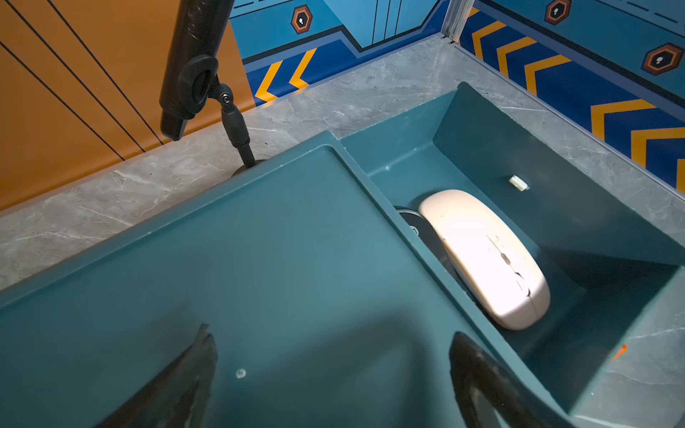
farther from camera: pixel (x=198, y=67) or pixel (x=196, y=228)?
Pixel (x=198, y=67).
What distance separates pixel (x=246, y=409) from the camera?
9.4 centimeters.
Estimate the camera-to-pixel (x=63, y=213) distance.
38.5 centimeters.
